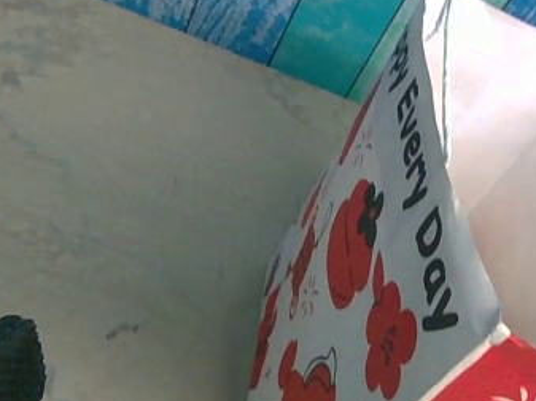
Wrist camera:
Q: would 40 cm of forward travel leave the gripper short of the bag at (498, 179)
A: No
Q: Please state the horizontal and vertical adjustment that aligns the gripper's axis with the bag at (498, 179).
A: Right 11.2 cm / down 13.3 cm
